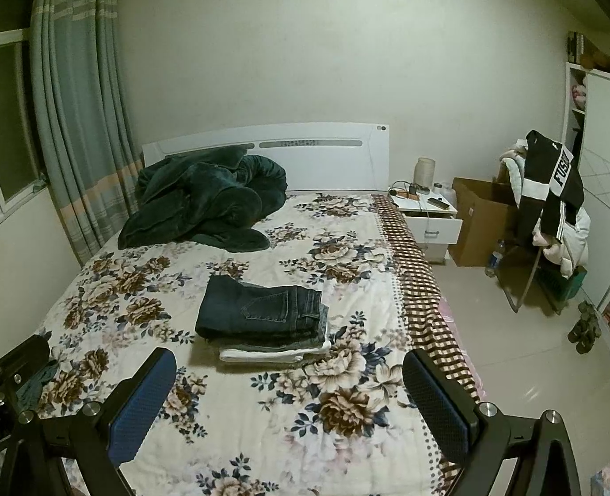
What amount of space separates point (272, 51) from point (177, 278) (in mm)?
1517

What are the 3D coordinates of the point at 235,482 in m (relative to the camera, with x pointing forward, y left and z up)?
(0.444, 0.156, -0.542)

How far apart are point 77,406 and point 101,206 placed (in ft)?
4.295

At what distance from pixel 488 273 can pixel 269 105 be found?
6.675 feet

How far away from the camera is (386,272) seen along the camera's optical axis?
1.073 meters

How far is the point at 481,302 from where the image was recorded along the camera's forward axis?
1588mm

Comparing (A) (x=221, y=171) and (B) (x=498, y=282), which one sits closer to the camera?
(A) (x=221, y=171)

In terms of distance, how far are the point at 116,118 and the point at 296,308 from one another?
1839mm

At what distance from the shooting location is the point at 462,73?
1439 mm

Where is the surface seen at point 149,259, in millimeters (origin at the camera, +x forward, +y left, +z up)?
(1176, 757, -44)

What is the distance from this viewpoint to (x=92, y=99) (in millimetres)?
1155

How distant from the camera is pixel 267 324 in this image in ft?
2.204

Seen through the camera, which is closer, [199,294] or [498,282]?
[199,294]

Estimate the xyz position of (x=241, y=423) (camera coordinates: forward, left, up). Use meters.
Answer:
(0.573, 0.158, -0.441)

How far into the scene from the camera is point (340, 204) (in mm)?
1663

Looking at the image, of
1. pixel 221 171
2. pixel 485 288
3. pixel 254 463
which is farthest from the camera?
pixel 485 288

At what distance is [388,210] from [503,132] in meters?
1.351

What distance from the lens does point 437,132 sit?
1714 mm

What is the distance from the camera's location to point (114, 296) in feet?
3.124

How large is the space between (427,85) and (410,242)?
119.7cm

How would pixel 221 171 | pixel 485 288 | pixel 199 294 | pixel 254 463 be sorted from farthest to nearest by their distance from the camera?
pixel 485 288 → pixel 221 171 → pixel 199 294 → pixel 254 463

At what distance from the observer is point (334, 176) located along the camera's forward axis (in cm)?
184.3
